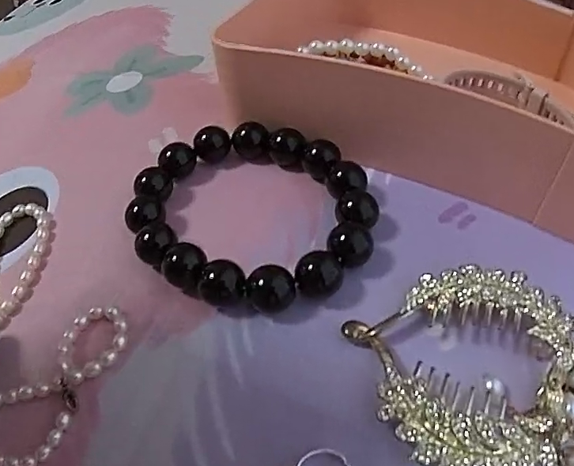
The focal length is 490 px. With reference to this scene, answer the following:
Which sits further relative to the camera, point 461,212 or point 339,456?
point 461,212

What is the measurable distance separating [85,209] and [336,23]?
17.5 cm

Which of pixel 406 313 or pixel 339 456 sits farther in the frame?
pixel 406 313

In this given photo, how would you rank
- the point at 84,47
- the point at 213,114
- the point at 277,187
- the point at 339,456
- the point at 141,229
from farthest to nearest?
the point at 84,47 > the point at 213,114 > the point at 277,187 > the point at 141,229 > the point at 339,456

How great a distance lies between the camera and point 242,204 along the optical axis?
0.608ft

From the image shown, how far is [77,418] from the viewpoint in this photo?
0.439 ft

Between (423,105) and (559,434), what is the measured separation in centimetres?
11.5

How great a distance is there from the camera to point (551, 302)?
139mm

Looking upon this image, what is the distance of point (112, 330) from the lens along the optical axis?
15.4 centimetres

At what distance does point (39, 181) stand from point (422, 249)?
17.2 cm

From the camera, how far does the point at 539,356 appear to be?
136 mm

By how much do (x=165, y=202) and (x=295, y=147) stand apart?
5.4 centimetres

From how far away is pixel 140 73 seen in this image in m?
0.262

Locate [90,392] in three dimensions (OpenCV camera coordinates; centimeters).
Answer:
(-6.4, 4.7, 13.9)

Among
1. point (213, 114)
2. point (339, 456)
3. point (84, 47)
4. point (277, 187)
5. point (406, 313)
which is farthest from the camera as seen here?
point (84, 47)

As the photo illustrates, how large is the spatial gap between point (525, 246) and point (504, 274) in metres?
0.028

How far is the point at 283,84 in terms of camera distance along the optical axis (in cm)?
18.1

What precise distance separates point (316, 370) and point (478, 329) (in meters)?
0.054

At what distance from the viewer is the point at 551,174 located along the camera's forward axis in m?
0.154

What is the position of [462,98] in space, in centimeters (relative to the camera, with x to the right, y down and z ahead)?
(5.7, -4.8, 15.2)

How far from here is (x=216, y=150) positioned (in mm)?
195

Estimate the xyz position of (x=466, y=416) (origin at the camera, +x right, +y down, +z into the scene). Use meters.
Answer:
(0.049, 0.048, 0.118)

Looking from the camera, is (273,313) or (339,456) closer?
(339,456)
